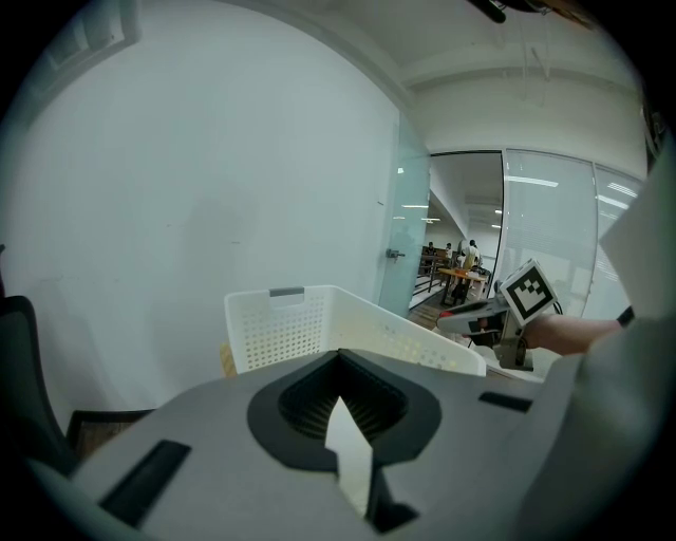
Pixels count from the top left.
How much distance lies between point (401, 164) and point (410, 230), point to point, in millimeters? 641 millimeters
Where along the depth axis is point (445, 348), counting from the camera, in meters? It's roughly 0.206 meters from the lens.
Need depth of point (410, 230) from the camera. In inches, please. Maybe 59.4 inches.
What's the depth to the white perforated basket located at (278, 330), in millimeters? Its depth is about 330 millimeters.
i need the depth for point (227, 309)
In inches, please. It's 8.1 inches away.
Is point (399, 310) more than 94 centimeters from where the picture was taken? yes
